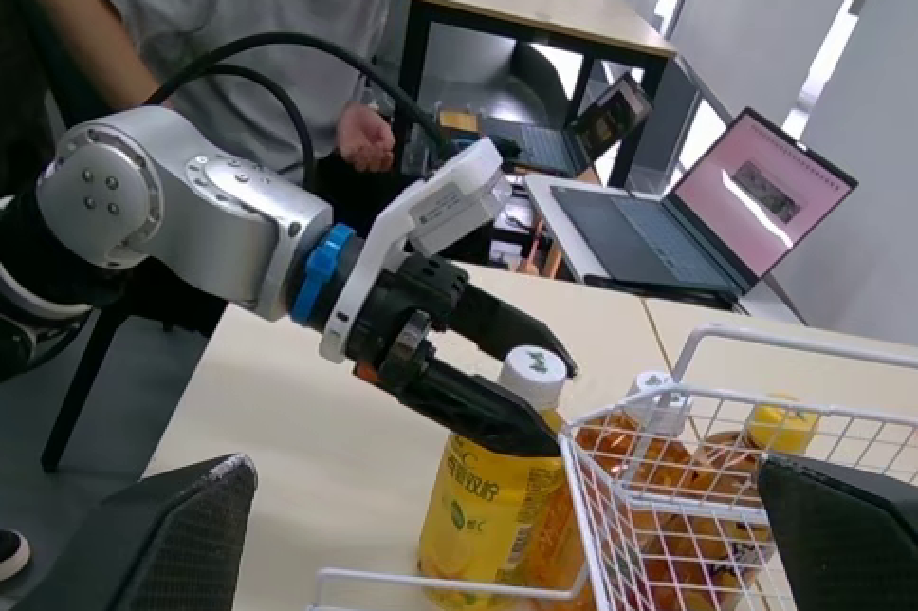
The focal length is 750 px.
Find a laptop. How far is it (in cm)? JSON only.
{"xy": [761, 190], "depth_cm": 114.6}
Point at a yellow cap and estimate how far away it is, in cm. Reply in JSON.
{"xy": [786, 431], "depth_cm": 34.9}
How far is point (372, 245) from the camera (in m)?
0.31
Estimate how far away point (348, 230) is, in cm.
32.8
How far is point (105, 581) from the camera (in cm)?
6.5
